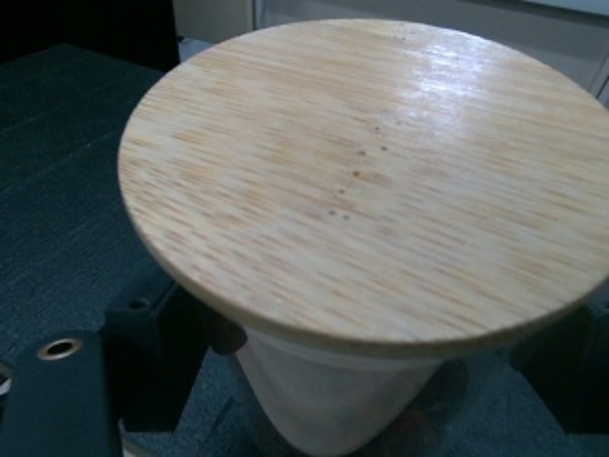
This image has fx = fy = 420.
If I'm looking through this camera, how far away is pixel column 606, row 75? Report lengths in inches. 52.8 inches.
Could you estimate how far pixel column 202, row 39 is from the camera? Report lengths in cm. 195.8 centimetres.
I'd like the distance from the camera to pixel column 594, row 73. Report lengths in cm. 135.3 centimetres.
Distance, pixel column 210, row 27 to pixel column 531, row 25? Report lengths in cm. 133.4 centimetres.
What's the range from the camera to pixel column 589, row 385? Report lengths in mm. 68 millimetres.
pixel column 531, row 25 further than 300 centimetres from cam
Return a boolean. False
